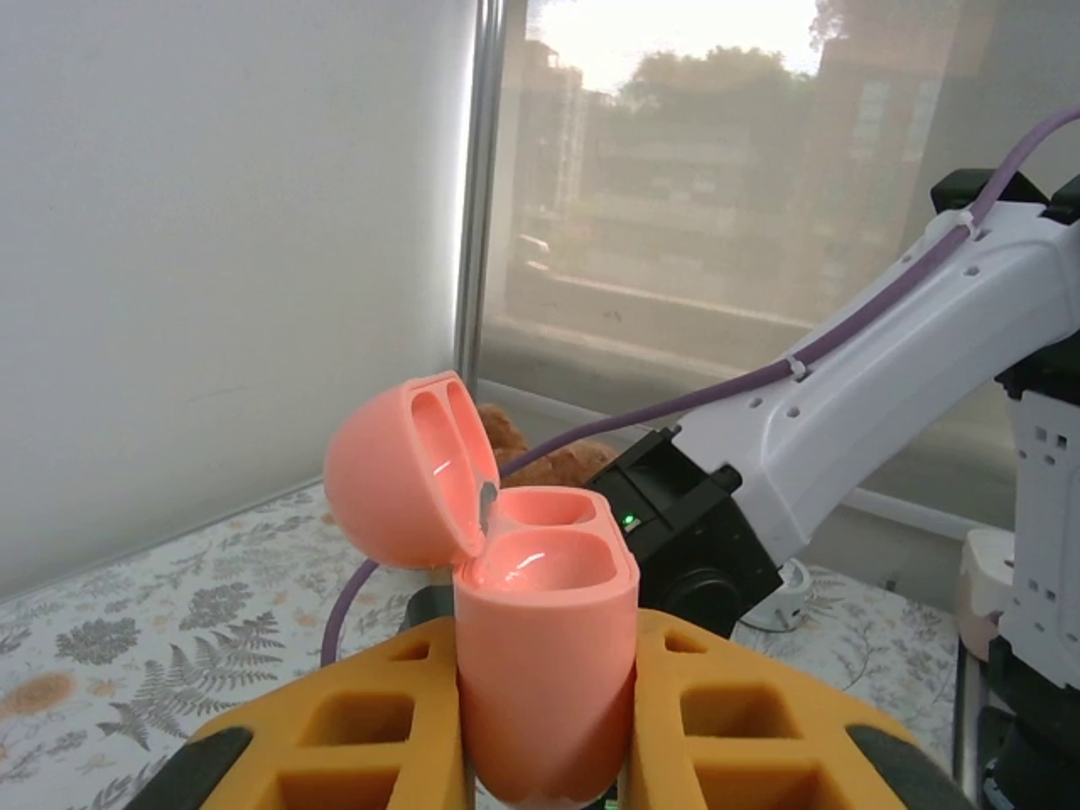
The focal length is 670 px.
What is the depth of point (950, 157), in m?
0.71
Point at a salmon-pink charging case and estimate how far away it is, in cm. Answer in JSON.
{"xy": [545, 569], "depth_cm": 7.6}
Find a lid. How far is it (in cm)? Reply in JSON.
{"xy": [410, 473], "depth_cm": 6.8}
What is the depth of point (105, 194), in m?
0.61
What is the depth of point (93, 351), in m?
0.64
